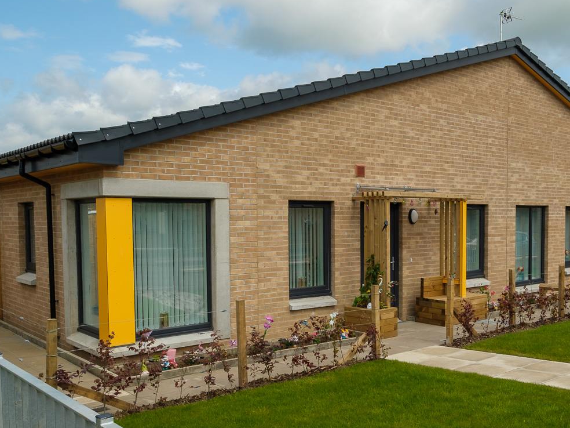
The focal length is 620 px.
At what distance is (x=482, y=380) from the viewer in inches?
295

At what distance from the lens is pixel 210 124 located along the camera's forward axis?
912 centimetres

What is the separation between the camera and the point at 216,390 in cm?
759

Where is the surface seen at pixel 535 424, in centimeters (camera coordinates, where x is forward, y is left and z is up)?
(579, -248, -208)

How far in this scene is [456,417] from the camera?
241 inches

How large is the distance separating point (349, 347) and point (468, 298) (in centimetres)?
345

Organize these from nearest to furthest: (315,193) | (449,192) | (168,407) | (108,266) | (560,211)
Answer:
(168,407)
(108,266)
(315,193)
(449,192)
(560,211)

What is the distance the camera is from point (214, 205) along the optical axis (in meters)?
9.33

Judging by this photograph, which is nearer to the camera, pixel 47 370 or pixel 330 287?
pixel 47 370

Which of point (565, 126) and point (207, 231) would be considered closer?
point (207, 231)

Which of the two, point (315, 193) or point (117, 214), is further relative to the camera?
point (315, 193)

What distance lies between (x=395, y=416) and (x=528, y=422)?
4.39ft

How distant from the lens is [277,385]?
770 centimetres

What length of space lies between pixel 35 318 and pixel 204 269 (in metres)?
3.70

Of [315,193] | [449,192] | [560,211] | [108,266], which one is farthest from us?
[560,211]

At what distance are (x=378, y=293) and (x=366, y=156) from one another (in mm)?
2825

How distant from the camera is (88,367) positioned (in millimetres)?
8559

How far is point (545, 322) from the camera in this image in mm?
11707

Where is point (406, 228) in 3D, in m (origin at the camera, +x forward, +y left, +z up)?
(11.91, -2.39, -0.29)

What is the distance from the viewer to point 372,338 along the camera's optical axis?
8859mm

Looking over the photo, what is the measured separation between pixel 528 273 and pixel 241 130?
347 inches

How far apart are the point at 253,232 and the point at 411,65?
15.3 feet

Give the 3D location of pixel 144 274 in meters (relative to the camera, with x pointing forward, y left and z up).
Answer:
(8.99, 1.93, -0.85)
